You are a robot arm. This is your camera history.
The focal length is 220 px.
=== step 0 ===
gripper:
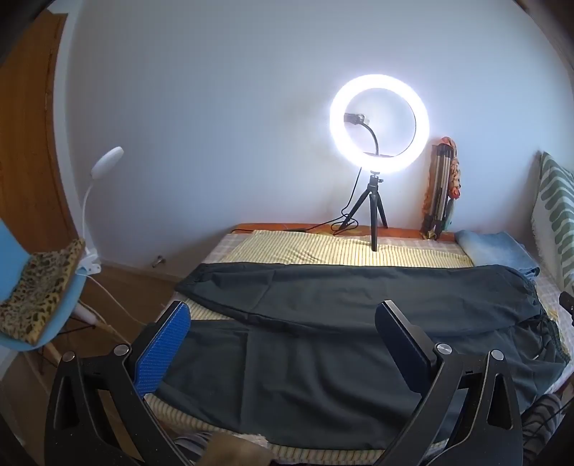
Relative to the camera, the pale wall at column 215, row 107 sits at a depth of 0.596 m.
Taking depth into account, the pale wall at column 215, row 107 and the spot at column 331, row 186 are 0.452 m apart.
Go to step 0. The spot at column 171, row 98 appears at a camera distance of 0.596 m.
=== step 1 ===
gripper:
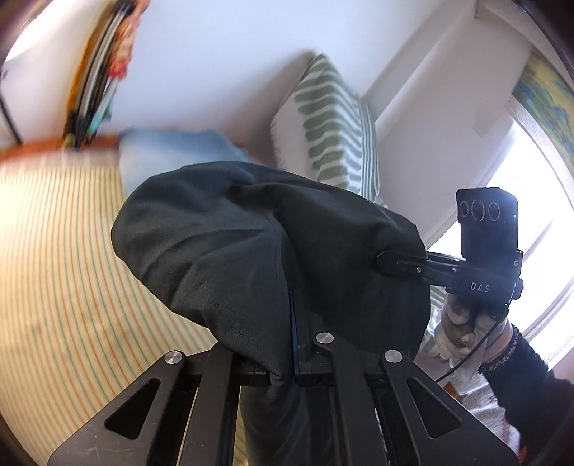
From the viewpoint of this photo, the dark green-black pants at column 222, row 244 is 0.114 m away.
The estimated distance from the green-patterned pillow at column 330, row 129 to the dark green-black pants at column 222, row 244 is 0.596 m.
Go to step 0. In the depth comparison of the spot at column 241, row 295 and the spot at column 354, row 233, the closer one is the spot at column 241, row 295.
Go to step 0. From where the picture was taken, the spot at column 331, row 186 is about 0.654 m away.
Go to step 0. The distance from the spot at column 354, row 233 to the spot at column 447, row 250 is 0.299 m.
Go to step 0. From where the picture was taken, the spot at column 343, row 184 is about 0.644 m away.
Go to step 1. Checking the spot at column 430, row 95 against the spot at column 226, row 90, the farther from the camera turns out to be the spot at column 430, row 95.
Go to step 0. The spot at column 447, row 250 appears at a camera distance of 0.520 m.
